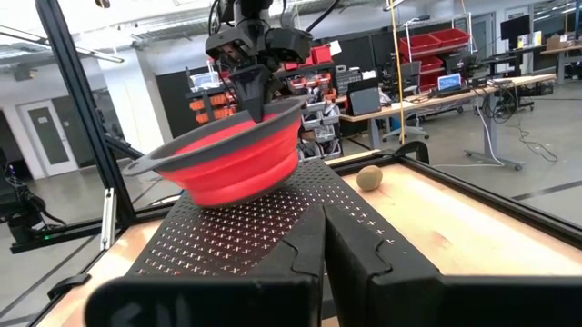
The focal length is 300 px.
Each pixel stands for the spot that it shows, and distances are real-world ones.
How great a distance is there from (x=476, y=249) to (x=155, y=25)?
5373 millimetres

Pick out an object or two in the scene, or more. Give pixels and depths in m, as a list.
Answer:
- colander (231,159): 0.268 m

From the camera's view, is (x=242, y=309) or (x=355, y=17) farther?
(x=355, y=17)

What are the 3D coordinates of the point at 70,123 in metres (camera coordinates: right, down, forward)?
(-3.708, -0.682, 4.832)

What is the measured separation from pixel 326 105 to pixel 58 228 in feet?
6.165

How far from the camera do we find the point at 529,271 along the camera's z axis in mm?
326

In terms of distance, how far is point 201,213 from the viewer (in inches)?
13.20

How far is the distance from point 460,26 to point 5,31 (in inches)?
253.75

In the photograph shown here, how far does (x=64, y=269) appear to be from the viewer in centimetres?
249.0

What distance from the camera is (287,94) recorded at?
20.44 inches

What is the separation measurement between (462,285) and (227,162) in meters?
0.249

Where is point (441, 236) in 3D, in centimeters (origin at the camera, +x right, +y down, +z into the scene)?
(21.8, 10.5, 42.7)

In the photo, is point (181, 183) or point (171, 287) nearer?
point (171, 287)

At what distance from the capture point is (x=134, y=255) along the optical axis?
1.886ft

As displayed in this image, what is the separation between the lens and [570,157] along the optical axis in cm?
252.0

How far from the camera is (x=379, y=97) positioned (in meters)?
2.312

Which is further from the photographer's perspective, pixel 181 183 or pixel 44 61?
pixel 44 61

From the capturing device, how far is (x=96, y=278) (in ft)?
1.700
